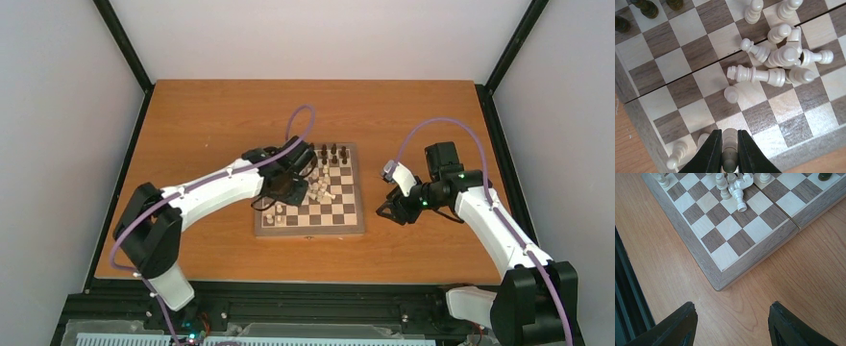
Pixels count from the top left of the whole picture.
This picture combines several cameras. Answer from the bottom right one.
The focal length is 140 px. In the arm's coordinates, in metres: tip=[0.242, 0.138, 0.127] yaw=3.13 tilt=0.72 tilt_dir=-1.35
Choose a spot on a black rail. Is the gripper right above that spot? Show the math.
Black rail: pixel (626, 296)
Spot straight below the gripper: (748, 301)
Gap right in the picture ≈ -0.228 m
Gap up in the picture ≈ 0.004 m
Picture right, in the arm's axes = (cos(yaw), sin(yaw)) = (cos(3.13), sin(3.13)) = (-1.000, 0.012)
Picture up, in the arm's axes = (-sin(yaw), cos(yaw)) = (-0.012, -1.000)
Move = gap right × picture right + gap up × picture up = -0.228 × (-1.000, 0.012) + 0.004 × (-0.012, -1.000) = (0.228, -0.007) m
Goal = tip + move = (0.242, 0.138) + (0.228, -0.007) = (0.470, 0.131) m
Distance to move = √(0.228² + (-0.007)²) = 0.228 m
Lined up (within 0.02 m)? 0.228 ≥ 0.02, so no
